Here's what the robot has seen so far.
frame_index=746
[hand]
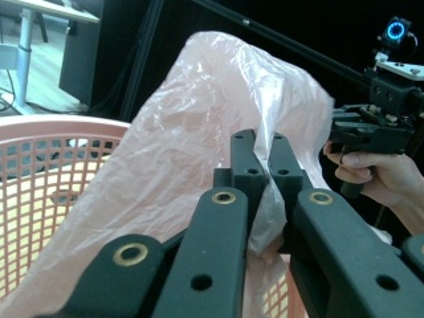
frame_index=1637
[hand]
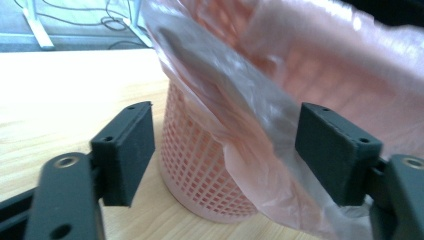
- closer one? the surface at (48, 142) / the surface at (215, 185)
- The surface at (215, 185).
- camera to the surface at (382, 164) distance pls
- Approximately 7.3 cm.
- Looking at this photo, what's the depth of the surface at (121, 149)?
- I'd estimate 7.2 cm.
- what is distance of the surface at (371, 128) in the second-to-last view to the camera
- The surface at (371, 128) in the second-to-last view sits about 27.8 cm away.
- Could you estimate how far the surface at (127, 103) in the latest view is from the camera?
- It's about 38.3 cm away.
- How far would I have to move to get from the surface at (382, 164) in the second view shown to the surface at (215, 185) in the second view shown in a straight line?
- About 16.9 cm.
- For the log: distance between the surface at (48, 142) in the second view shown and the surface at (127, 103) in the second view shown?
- Roughly 13.5 cm in a straight line.
